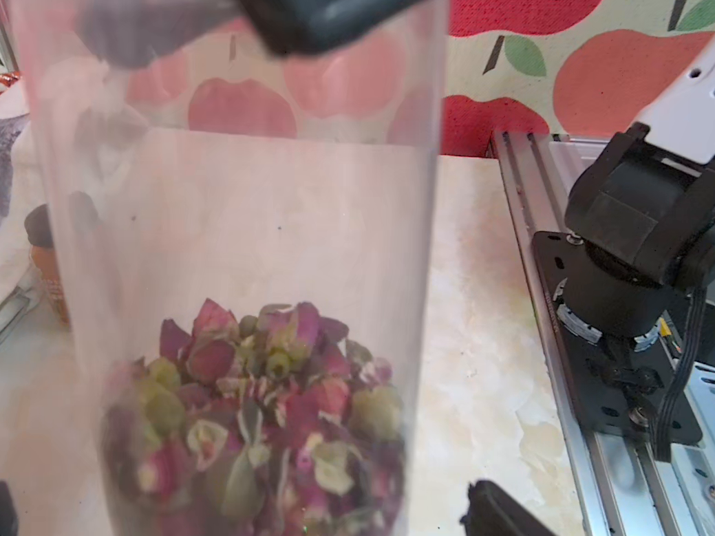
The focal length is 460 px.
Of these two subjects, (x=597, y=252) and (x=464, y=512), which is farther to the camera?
(x=597, y=252)

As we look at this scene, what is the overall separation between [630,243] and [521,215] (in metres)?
0.21

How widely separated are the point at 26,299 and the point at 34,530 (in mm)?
189

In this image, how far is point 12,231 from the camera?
0.37 metres

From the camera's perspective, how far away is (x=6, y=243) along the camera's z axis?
36.8 cm

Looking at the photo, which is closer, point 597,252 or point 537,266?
point 597,252

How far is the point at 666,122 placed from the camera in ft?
1.11

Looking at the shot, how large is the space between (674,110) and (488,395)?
8.25 inches

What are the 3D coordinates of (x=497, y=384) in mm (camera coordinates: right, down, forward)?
(99, 81, 392)

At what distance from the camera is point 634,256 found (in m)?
0.35

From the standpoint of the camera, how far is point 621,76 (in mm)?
635

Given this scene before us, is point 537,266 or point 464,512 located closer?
point 464,512

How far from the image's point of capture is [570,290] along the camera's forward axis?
0.42 metres

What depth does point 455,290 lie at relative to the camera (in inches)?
18.05

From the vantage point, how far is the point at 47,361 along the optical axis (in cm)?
34.8

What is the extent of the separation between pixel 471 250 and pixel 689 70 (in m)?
0.21

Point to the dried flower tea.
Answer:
(253,463)

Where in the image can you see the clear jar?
[233, 190]

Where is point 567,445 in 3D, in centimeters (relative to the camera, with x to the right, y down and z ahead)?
(13.4, 11.1, 36.6)
